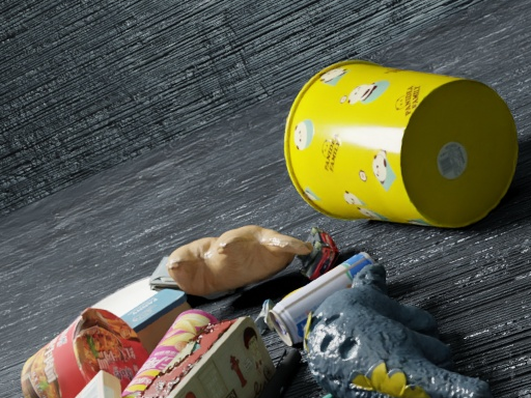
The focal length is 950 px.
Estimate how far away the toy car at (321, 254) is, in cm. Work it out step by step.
Endpoints: (328, 232), (308, 278)
Real span ≈ 6.7 cm
Apparent span = √((328 − 308)² + (278 − 232)²) = 50 px
Distance = focal length × real span ÷ apparent span = 950 × 6.7 ÷ 50 = 127.3 cm
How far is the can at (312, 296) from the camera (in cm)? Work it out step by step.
Endpoints: (365, 252), (282, 341)
Real span ≈ 14.3 cm
Apparent span = √((365 − 282)² + (341 − 252)²) = 122 px
Distance = focal length × real span ÷ apparent span = 950 × 14.3 ÷ 122 = 111.4 cm
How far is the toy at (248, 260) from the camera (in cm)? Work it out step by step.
Endpoints: (172, 278), (303, 240)
Real span ≈ 18.6 cm
Apparent span = √((303 − 172)² + (278 − 240)²) = 136 px
Distance = focal length × real span ÷ apparent span = 950 × 18.6 ÷ 136 = 129.9 cm
